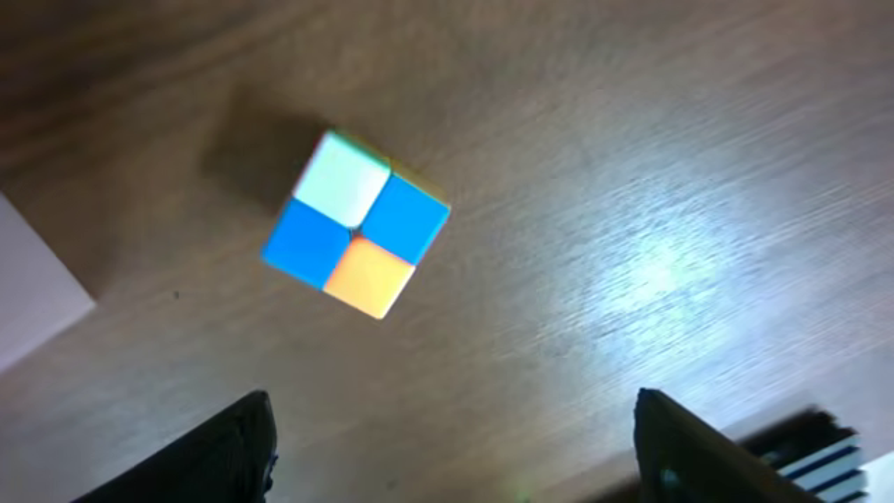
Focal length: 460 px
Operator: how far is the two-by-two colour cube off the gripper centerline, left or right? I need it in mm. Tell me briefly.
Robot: It's 28 millimetres to the left.
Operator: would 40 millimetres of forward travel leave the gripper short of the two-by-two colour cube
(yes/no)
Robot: yes
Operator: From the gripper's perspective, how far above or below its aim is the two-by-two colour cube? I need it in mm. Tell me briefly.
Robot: I'd say 15 millimetres up.
